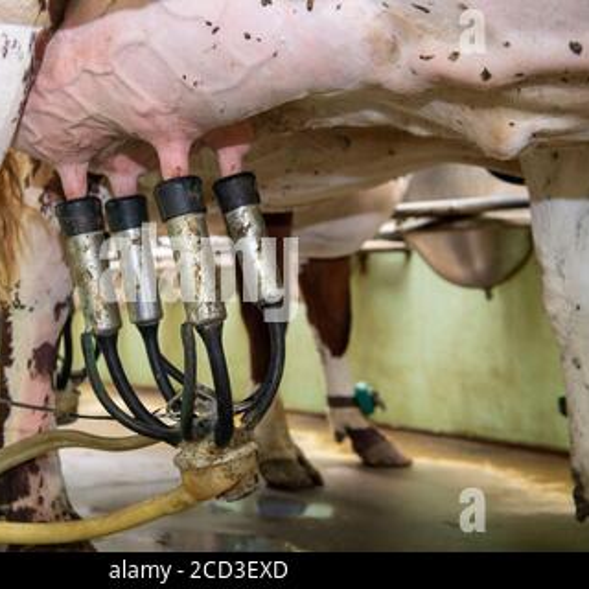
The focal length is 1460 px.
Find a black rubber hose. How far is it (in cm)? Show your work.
Position in the image: (219, 381)
Endpoints: (212, 323), (227, 444)
Size in the image = √((227 − 212)² + (444 − 323)²) = 122 px
True size ≈ 14.0 cm
Distance from the camera = focal length × true size / size in the image = 1460 × 14.0 / 122 = 167.5 cm
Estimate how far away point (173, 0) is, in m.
1.619
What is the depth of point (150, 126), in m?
1.707
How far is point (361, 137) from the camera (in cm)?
217.1
